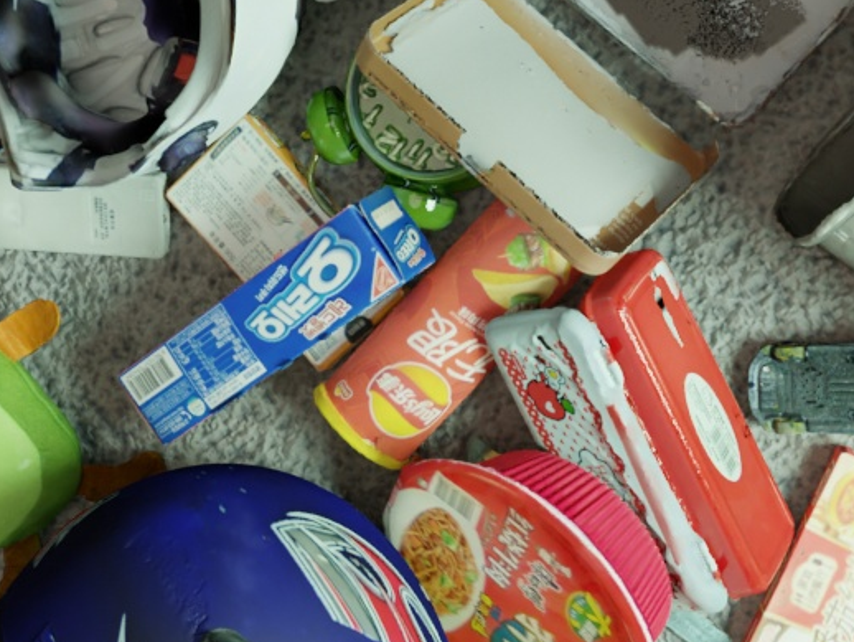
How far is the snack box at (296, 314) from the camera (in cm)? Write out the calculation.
Edge pixels: (138, 410), (412, 218)
Real span parallel to the image plane ≈ 20.1 cm
Span in the image = √((412 − 138)² + (410 − 218)²) = 335 px
Focal length ≈ 1510 px
Depth = focal length × real span ÷ span in the image = 1510 × 20.1 ÷ 335 = 90.6 cm
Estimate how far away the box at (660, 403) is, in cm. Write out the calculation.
Edge pixels: (596, 276), (756, 595)
Real span parallel to the image plane ≈ 20.3 cm
Span in the image = √((756 − 596)² + (595 − 276)²) = 357 px
Depth = focal length × real span ÷ span in the image = 1510 × 20.3 ÷ 357 = 85.9 cm
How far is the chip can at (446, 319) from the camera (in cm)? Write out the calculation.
Edge pixels: (540, 233), (343, 440)
Real span parallel to the image plane ≈ 16.9 cm
Span in the image = √((540 − 343)² + (440 − 233)²) = 286 px
Depth = focal length × real span ÷ span in the image = 1510 × 16.9 ÷ 286 = 89.2 cm
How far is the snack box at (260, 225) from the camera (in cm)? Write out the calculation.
Edge pixels: (203, 153), (362, 335)
Real span parallel to the image plane ≈ 15.1 cm
Span in the image = √((362 − 203)² + (335 − 153)²) = 242 px
Depth = focal length × real span ÷ span in the image = 1510 × 15.1 ÷ 242 = 94.2 cm
